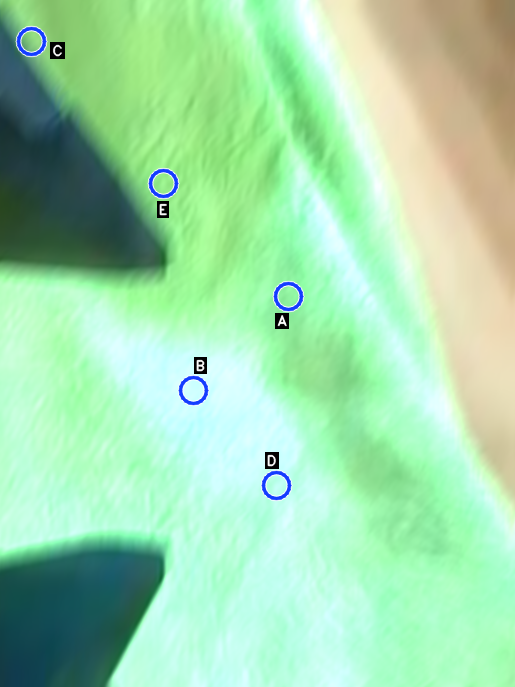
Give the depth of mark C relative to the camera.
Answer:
15.4 centimeters.
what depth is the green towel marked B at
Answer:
16.0 centimeters.
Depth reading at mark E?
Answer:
16.1 centimeters.
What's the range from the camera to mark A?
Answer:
16.4 centimeters.
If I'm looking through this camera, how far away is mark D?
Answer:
15.8 centimeters.
